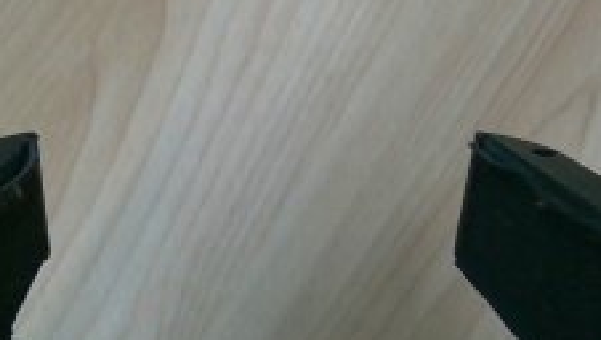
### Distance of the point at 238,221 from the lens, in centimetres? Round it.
I'd say 15 cm.

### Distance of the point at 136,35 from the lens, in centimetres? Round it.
I'd say 18 cm.

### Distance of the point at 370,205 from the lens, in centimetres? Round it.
I'd say 15 cm.

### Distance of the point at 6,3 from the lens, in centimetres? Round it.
I'd say 20 cm.

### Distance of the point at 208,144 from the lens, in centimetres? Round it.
I'd say 16 cm.

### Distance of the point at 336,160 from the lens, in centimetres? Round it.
I'd say 15 cm.

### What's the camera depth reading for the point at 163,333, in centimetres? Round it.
Estimated at 14 cm.

